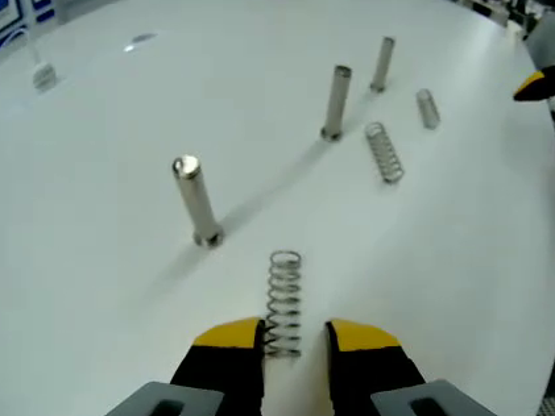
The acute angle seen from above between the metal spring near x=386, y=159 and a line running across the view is 87°.
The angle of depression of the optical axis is 55°.
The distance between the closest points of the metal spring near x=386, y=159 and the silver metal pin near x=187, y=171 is 4.3 inches.
